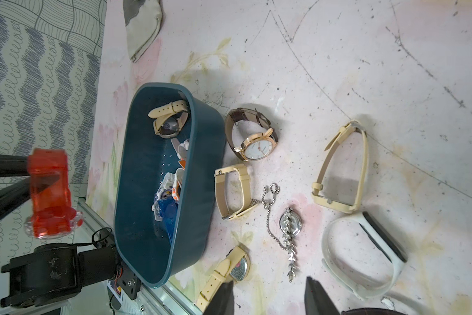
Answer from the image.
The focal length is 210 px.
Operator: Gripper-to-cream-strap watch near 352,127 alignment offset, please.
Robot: Right: 7.6 cm, then up: 4.2 cm.
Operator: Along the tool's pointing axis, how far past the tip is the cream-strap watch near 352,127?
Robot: 12.3 cm.
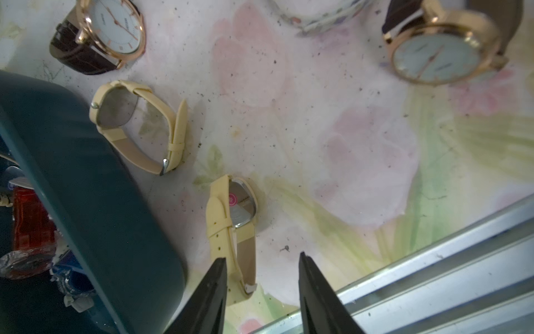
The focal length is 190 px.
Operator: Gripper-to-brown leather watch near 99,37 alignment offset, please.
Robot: Left: 10.7 cm, then up: 10.1 cm.
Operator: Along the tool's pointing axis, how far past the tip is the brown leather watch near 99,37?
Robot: 8.1 cm.
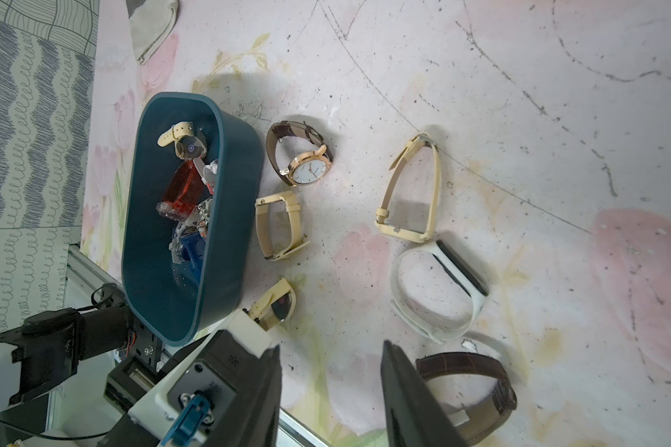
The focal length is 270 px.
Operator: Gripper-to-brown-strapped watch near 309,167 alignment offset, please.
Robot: Left: 1.9 cm, then up: 0.5 cm.
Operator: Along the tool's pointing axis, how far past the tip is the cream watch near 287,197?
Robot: 17.9 cm.
